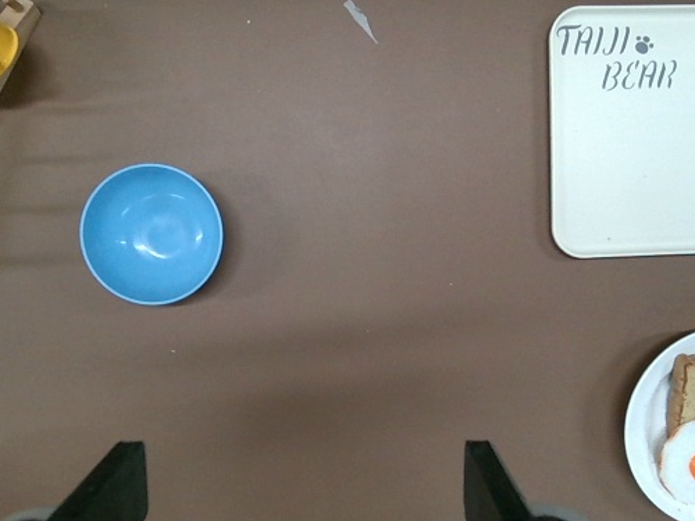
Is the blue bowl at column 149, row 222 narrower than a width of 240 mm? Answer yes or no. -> Yes.
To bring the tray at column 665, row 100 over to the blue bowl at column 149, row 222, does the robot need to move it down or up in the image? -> Down.
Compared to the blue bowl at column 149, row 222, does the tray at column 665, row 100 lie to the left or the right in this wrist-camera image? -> Right.
